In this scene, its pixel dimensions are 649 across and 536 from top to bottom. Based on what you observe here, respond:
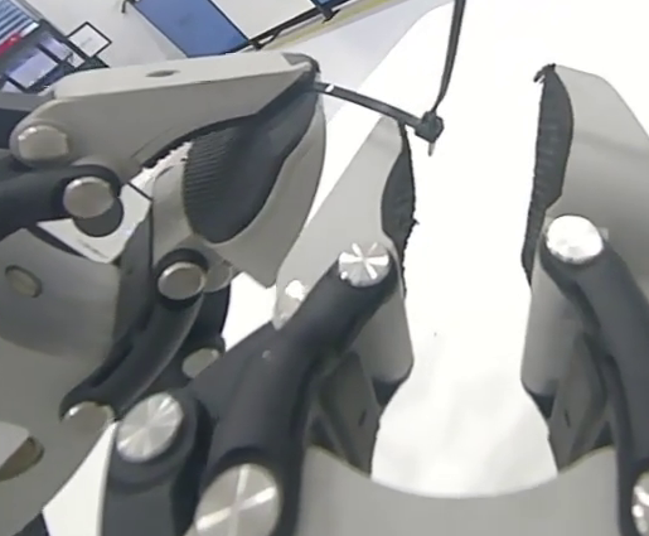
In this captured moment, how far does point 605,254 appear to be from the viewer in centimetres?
8.1

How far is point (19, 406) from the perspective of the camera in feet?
0.545

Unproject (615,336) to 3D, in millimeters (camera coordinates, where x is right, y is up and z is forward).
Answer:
(38, -9, 72)

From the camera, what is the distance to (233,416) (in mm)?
80

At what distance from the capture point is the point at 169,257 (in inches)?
6.54

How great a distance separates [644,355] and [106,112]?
0.431 feet

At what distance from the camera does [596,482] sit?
0.213ft

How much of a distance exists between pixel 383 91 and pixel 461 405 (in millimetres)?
382

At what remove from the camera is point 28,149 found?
0.488 feet

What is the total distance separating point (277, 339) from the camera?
8.8cm

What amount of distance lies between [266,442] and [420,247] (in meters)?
0.290

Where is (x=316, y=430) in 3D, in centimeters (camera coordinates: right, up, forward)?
(0.1, -2.0, 8.3)

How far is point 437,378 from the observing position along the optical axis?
28.5 centimetres

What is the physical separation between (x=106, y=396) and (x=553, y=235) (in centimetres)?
12.4

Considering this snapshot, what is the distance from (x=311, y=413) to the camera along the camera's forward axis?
0.270 feet

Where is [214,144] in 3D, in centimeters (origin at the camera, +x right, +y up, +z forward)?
(-2.7, 3.4, 16.1)
